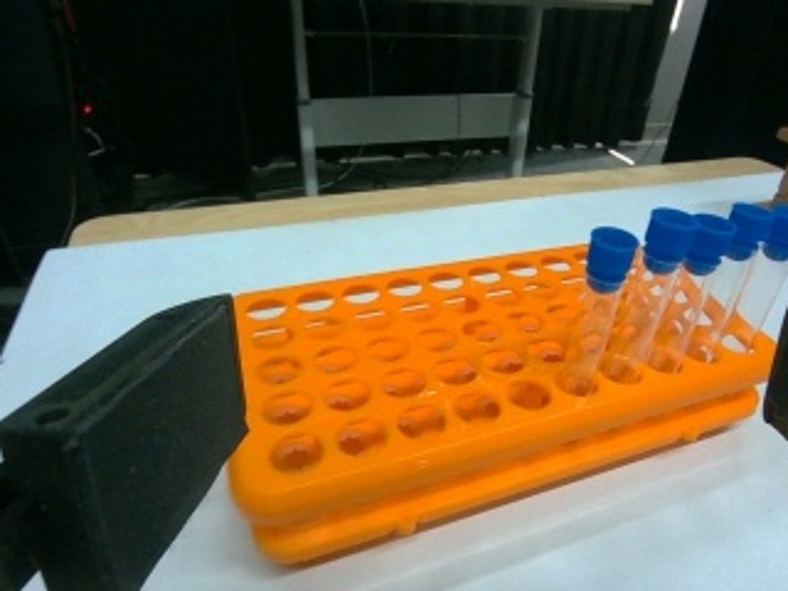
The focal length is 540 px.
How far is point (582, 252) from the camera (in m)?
0.319
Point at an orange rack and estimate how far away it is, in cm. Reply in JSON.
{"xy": [414, 422], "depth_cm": 20.2}
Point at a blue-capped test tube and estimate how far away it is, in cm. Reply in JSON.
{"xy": [673, 225], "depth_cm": 18.3}
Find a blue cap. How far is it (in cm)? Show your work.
Pixel: (614, 242)
Opposite edges: (603, 292), (616, 229)
Apparent size = √((616 - 603)² + (292 - 229)²) = 64 px
Physical size ≈ 2.2 cm
Distance = focal length × physical size / apparent size = 540 × 2.2 / 64 = 18.6 cm
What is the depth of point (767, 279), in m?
0.228
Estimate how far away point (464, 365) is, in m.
0.228
